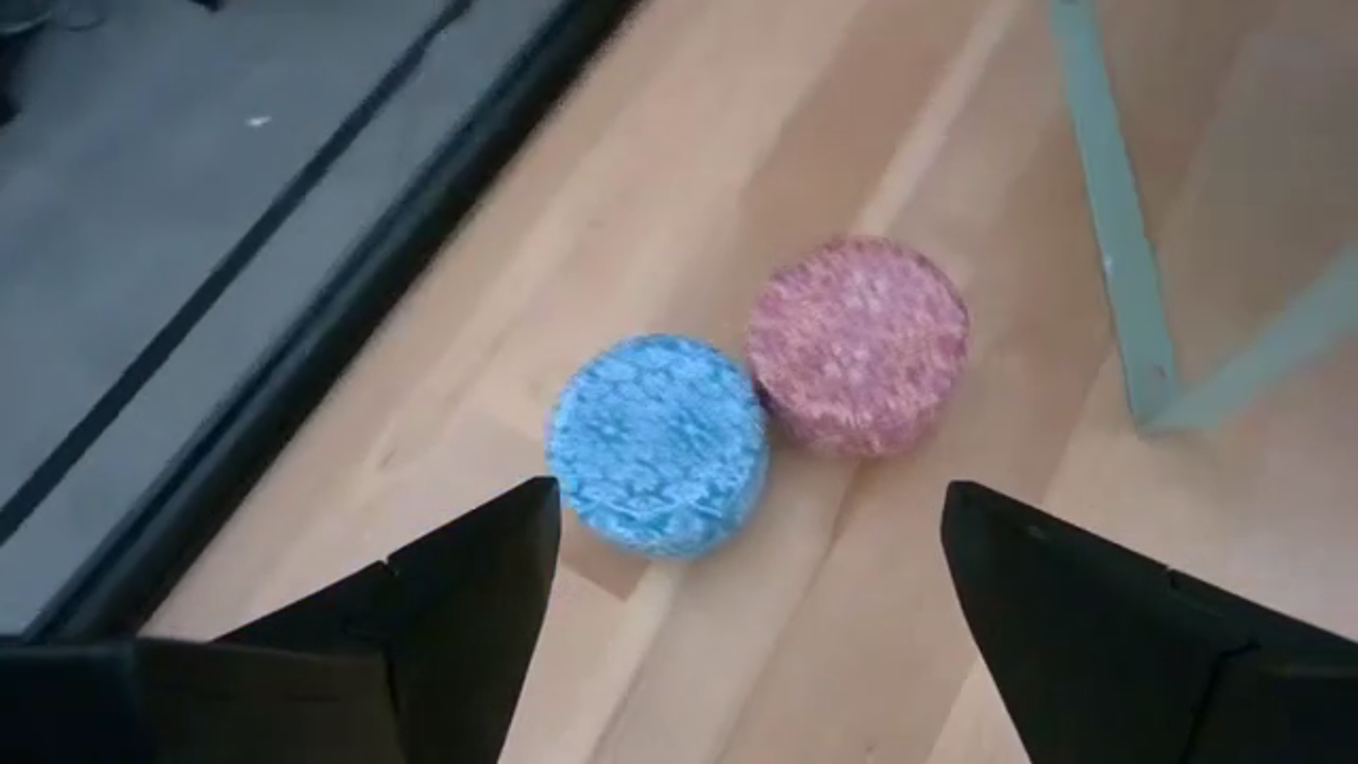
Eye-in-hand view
From where this photo was taken, how far away is the small blue patterned candle at x=658, y=446? Roughly is fine.
Answer: Roughly 19cm from the viewpoint.
Tell me how wide the small blue patterned candle at x=658, y=446 is. Roughly is fine.
Answer: I'd put it at 6cm.
